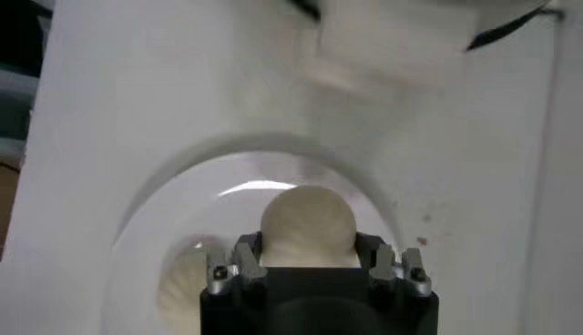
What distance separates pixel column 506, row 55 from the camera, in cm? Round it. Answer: 38 cm.
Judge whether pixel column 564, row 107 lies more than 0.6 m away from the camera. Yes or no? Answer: No.
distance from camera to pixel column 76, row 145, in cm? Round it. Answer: 31 cm.
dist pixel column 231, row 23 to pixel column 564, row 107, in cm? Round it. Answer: 42 cm.
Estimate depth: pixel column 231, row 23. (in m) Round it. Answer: 0.33 m.
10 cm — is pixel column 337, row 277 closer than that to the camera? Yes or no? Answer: No.
